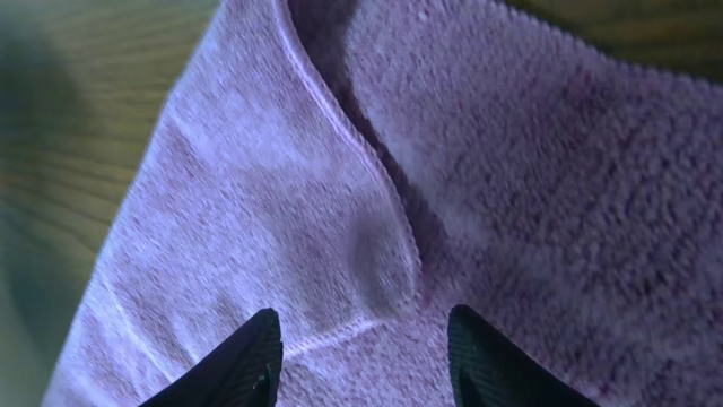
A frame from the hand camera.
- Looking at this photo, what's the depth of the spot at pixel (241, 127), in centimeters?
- 13.4 centimeters.
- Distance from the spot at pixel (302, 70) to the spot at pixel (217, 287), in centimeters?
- Looks like 9.3 centimeters.
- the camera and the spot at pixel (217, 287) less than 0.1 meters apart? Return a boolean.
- false
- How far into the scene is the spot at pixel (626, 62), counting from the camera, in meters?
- The depth is 0.082 meters.
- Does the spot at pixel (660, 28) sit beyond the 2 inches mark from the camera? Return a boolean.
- true
